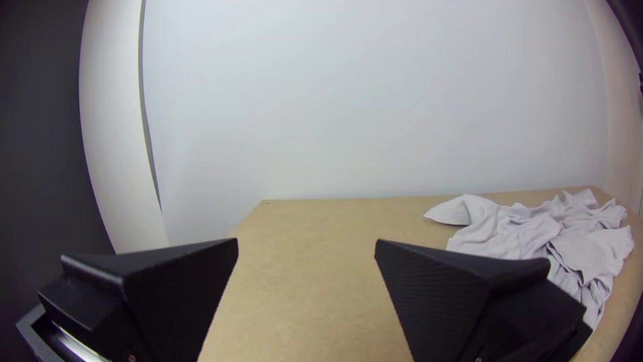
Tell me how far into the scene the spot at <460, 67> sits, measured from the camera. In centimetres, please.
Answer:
Depth: 46.6 cm.
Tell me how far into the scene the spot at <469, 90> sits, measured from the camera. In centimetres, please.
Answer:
Depth: 47.9 cm.
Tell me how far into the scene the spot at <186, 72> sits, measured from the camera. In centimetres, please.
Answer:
Depth: 53.5 cm.
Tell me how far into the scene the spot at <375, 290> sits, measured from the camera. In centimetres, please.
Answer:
Depth: 26.8 cm.
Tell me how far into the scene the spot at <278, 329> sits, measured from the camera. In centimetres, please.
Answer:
Depth: 21.5 cm.
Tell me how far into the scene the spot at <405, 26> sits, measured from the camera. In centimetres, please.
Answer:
Depth: 45.5 cm.
